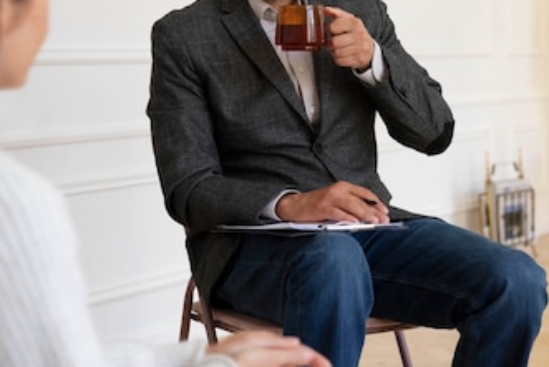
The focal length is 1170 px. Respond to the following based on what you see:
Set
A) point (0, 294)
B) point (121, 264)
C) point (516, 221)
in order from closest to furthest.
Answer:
point (0, 294)
point (121, 264)
point (516, 221)

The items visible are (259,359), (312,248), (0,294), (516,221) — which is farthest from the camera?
(516,221)

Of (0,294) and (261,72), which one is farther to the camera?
(261,72)

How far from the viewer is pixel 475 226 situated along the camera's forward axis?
5893 mm

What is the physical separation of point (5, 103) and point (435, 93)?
1.28 meters

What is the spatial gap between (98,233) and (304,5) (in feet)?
4.93

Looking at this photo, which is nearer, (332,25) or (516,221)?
(332,25)

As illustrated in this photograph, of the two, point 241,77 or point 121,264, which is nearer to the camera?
point 241,77

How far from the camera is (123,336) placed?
3735mm

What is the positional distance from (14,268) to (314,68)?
5.45 feet

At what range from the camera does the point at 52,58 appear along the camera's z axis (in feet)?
11.2

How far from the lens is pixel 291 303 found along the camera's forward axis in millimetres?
2172

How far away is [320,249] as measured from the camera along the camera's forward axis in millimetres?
2188

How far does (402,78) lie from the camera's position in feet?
8.40

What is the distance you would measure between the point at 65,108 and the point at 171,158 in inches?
44.7

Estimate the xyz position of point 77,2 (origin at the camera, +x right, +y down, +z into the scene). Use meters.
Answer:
(-0.60, -0.55, 3.50)

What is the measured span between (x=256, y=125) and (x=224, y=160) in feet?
0.37

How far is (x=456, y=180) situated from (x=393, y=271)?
337 cm

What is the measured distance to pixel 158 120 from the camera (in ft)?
8.20

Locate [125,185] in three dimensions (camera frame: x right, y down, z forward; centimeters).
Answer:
(-47, 0, 372)

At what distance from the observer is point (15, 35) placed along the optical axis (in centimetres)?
117

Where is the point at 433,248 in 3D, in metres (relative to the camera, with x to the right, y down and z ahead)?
(0.32, 0.13, 2.36)

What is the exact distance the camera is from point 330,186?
2309 mm
